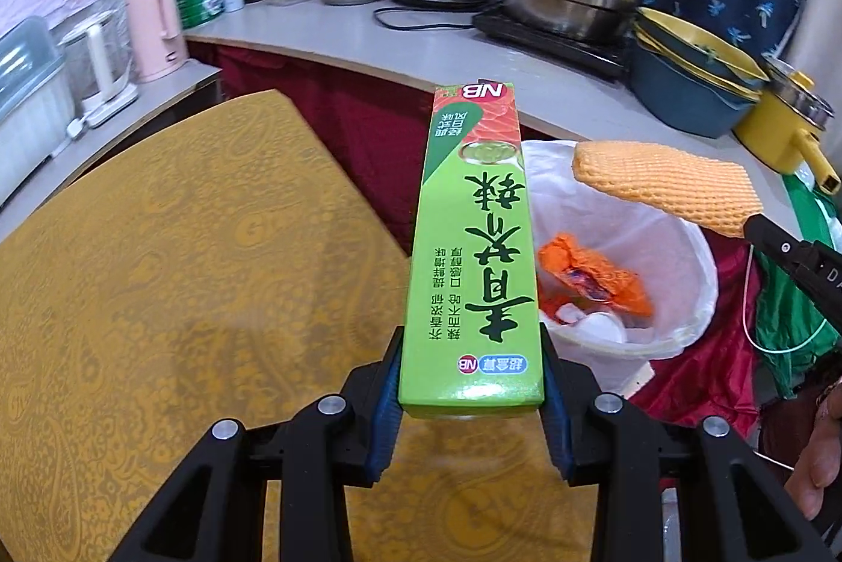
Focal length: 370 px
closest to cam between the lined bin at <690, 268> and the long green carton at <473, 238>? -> the long green carton
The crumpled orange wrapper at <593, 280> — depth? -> 42 centimeters
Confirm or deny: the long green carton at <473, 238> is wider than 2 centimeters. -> yes
